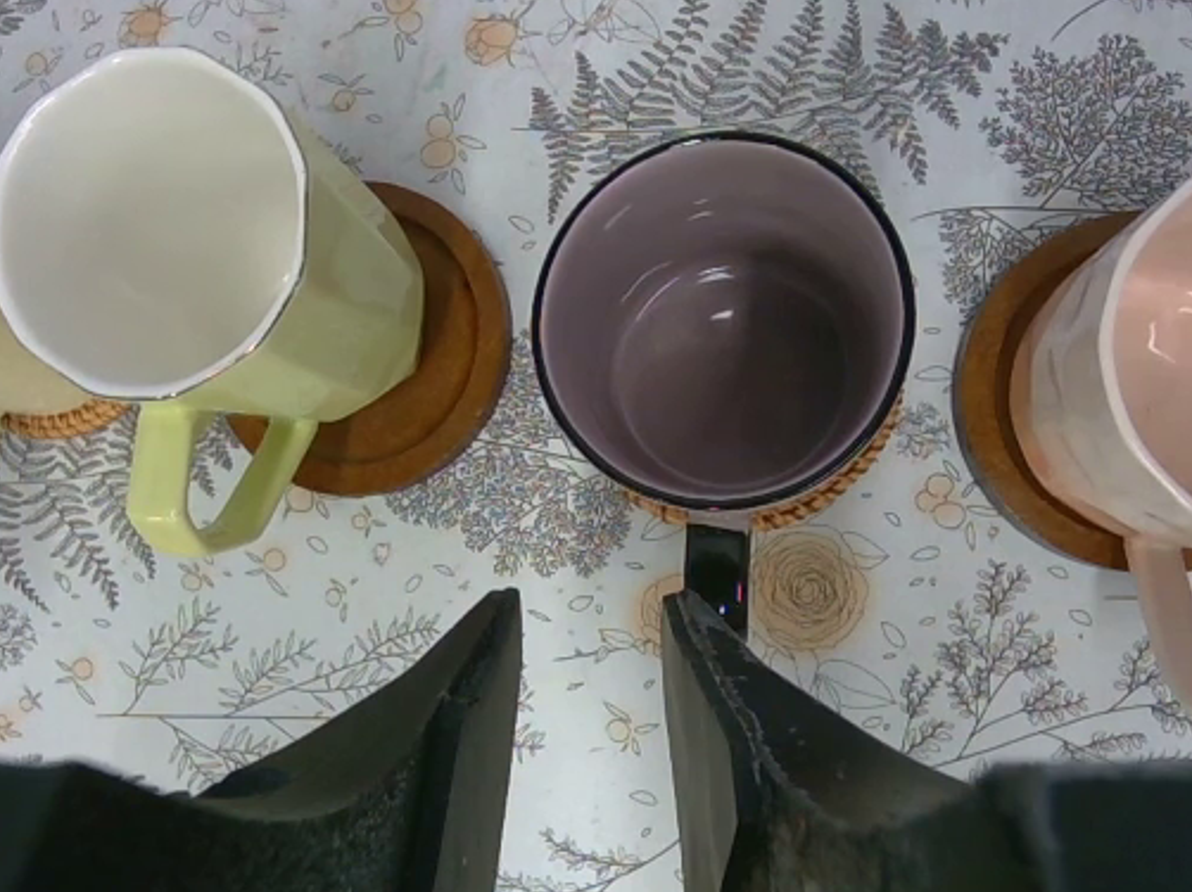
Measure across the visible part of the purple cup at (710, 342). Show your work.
Real size ≈ 8.8 cm
Opposite edges: (557, 237), (864, 449)
Size in pixels = √((864 - 557)² + (449 - 237)²) = 373 px
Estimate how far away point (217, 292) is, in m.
0.293
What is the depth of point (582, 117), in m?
0.320
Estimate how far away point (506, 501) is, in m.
0.319
